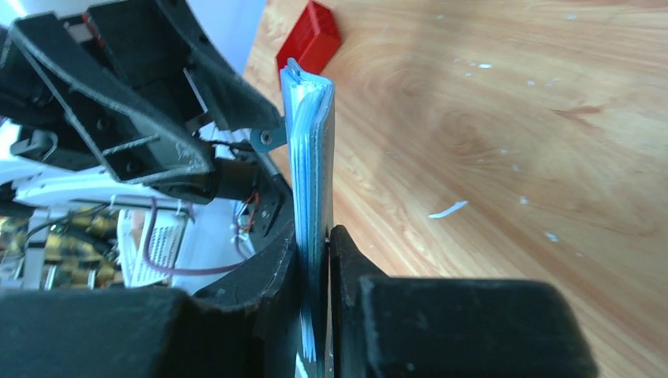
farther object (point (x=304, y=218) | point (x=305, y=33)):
point (x=305, y=33)
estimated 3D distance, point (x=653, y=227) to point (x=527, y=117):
87 mm
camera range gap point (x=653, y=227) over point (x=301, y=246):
51 mm
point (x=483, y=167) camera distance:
230 mm
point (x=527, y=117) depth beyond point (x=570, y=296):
31 mm
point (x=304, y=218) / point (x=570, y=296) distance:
165 mm
